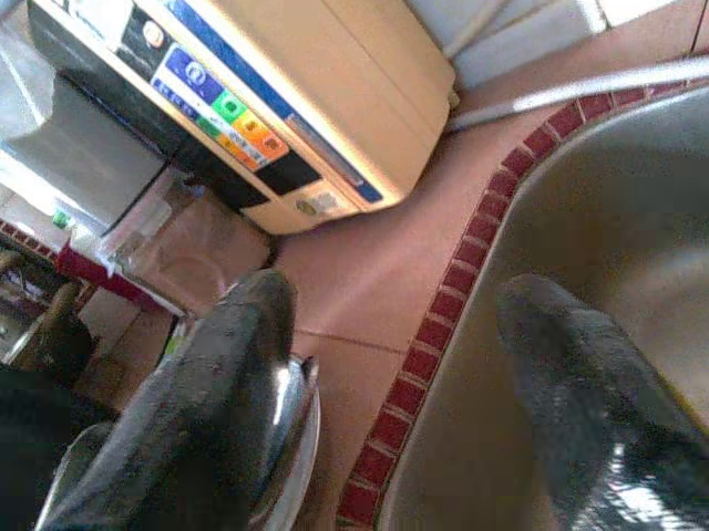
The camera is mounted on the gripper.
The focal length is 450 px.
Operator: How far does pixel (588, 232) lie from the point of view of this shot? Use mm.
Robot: 310
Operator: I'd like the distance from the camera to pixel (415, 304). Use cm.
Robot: 27.5
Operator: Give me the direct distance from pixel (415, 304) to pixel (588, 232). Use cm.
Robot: 14.0
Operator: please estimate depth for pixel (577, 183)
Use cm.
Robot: 29.4
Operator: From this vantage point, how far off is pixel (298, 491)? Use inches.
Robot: 8.5
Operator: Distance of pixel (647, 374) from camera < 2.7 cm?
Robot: no
